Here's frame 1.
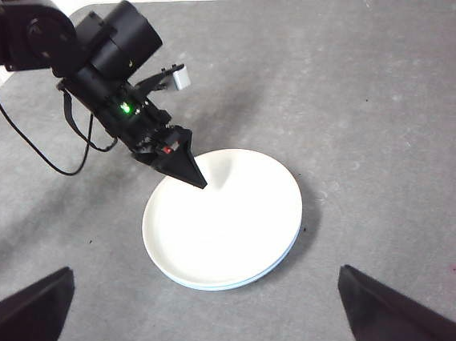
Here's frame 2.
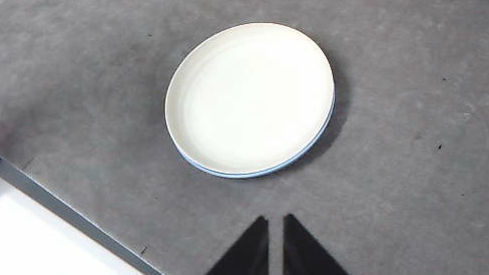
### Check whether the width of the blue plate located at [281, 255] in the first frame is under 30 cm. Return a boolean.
true

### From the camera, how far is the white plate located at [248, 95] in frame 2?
54.9 cm from the camera.

